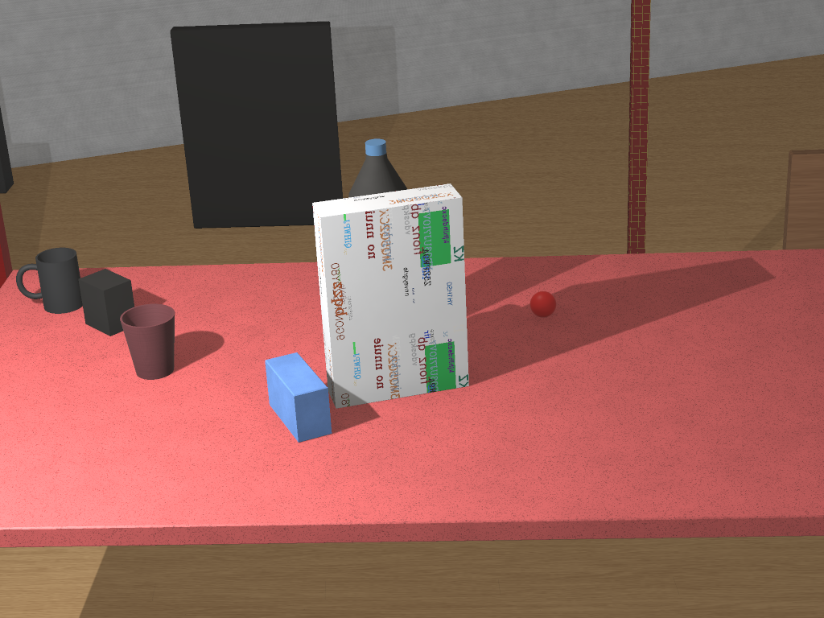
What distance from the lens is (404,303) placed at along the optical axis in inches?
79.18

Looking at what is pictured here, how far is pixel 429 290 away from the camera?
201.3cm

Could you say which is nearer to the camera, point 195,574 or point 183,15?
point 195,574

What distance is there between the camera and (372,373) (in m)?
2.044

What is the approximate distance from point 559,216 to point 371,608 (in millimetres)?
2080

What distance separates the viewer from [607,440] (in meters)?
1.940

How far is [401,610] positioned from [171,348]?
0.987 meters

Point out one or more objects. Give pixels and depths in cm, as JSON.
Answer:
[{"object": "cup", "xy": [150, 339], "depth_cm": 211.9}, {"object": "mug", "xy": [55, 280], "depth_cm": 235.3}]

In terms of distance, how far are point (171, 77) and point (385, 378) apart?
361.3cm

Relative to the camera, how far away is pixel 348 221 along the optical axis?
194.0 cm

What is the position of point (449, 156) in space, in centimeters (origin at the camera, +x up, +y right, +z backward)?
(54.8, 13.4, -527.8)

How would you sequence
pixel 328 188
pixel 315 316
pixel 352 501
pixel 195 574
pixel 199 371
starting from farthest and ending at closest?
pixel 328 188, pixel 195 574, pixel 315 316, pixel 199 371, pixel 352 501

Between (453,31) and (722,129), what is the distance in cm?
109.8

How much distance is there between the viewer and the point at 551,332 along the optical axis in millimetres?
2232

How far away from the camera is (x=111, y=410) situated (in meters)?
2.078

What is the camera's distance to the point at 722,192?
4.835 m

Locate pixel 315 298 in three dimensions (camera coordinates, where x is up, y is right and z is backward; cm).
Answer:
(1.6, -15.6, -238.2)
